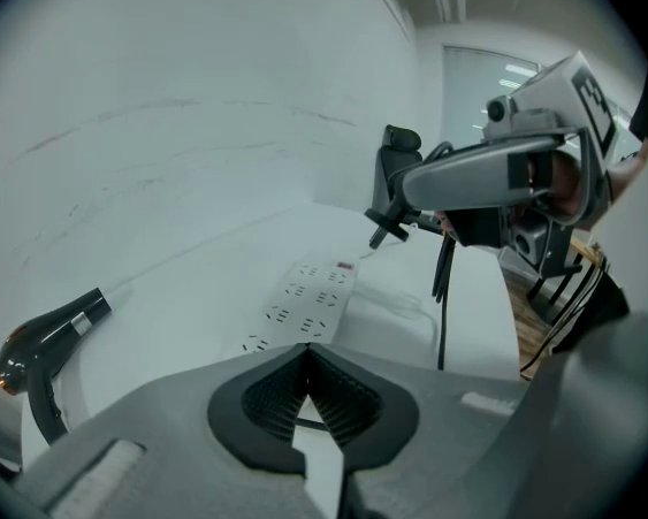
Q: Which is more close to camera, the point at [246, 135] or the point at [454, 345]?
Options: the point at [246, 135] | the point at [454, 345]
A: the point at [454, 345]
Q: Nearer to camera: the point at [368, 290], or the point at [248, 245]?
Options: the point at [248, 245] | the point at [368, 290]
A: the point at [368, 290]
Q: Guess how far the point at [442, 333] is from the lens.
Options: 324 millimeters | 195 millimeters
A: 195 millimeters
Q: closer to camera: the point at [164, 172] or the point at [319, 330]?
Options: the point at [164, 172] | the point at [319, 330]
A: the point at [319, 330]
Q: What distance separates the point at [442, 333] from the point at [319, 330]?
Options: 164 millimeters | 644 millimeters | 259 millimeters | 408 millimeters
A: 164 millimeters
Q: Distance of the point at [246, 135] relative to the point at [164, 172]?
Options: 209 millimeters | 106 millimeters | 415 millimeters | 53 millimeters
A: 209 millimeters
